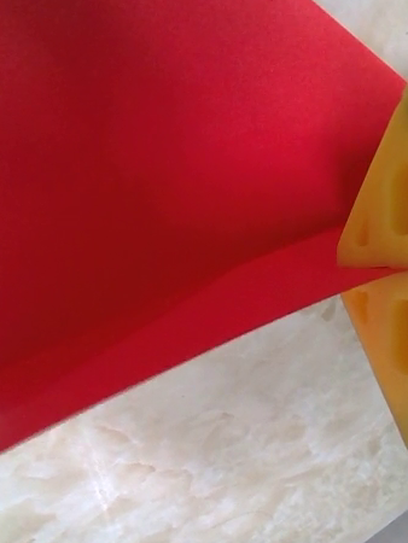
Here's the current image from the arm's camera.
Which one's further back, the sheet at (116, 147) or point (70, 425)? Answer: point (70, 425)
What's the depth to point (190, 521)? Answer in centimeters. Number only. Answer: 28.7
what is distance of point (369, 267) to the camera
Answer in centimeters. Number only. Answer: 7.7
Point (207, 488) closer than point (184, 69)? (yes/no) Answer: No.
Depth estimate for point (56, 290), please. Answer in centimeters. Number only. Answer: 12.7
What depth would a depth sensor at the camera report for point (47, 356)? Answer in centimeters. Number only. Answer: 13.5
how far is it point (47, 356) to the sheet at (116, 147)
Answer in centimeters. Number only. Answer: 6.4
